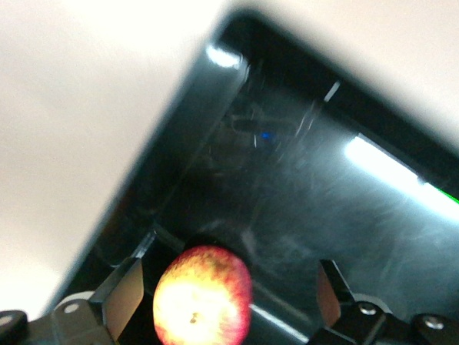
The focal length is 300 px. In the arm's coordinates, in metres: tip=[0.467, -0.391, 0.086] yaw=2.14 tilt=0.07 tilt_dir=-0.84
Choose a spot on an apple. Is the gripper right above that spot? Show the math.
Apple: pixel (202, 295)
Going straight down, the gripper lands at: (230, 275)
Offset right in the image ≈ -0.014 m
Offset up in the image ≈ -0.007 m
Image right, in the arm's axes = (cos(yaw), sin(yaw)) = (cos(2.14), sin(2.14)) = (-0.539, 0.842)
Image up, in the arm's axes = (-sin(yaw), cos(yaw)) = (-0.842, -0.539)
Move = offset right × image right + offset up × image up = -0.014 × (-0.539, 0.842) + (-0.007) × (-0.842, -0.539) = (0.013, -0.008) m
Goal = tip + move = (0.467, -0.391) + (0.013, -0.008) = (0.480, -0.399) m
Distance to move = √(0.013² + (-0.008)²) = 0.015 m
Lined up (within 0.02 m)? 0.015 < 0.02, so yes
